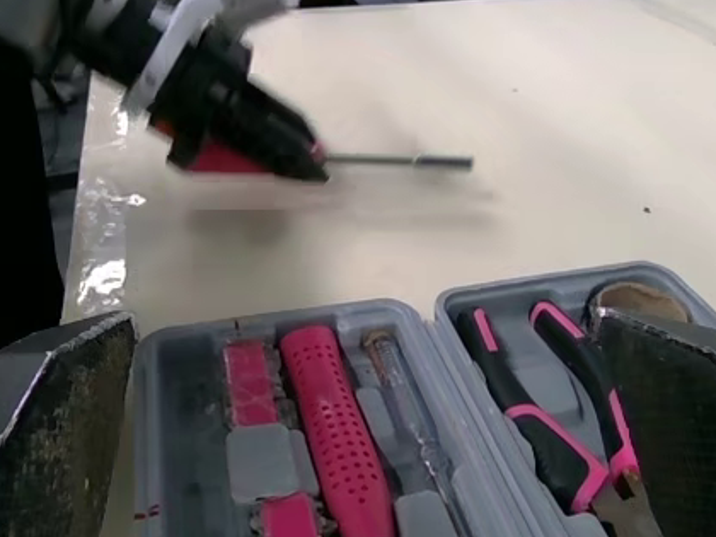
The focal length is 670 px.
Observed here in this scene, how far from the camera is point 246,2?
0.306m

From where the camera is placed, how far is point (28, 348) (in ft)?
0.238

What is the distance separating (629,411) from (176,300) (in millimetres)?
246

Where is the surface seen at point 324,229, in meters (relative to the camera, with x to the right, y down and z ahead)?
(-0.019, -0.021, 0.364)

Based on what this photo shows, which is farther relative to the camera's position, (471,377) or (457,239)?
(457,239)

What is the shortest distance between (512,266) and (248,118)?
154 mm

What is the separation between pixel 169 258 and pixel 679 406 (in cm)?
28.7

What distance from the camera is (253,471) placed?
0.221 m

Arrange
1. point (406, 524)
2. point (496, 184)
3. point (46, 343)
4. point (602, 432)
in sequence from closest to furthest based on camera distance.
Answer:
point (46, 343) < point (406, 524) < point (602, 432) < point (496, 184)

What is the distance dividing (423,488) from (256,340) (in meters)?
0.091

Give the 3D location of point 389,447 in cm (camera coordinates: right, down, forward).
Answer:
(1.1, 6.4, 24.2)

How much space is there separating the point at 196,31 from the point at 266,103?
55 mm

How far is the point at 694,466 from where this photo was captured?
0.079 m

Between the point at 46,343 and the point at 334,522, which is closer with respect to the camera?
the point at 46,343

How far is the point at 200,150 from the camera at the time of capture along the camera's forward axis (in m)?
0.355

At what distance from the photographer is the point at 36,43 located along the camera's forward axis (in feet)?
1.010

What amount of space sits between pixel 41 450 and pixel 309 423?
18.3 centimetres

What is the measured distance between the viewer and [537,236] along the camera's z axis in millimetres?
375

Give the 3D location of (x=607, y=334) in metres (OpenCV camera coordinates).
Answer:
(0.038, 0.010, 0.104)

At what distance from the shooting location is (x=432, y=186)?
0.409m

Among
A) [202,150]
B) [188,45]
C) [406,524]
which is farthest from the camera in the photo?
[202,150]

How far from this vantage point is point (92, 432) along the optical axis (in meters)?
0.080

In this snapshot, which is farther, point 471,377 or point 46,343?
point 471,377
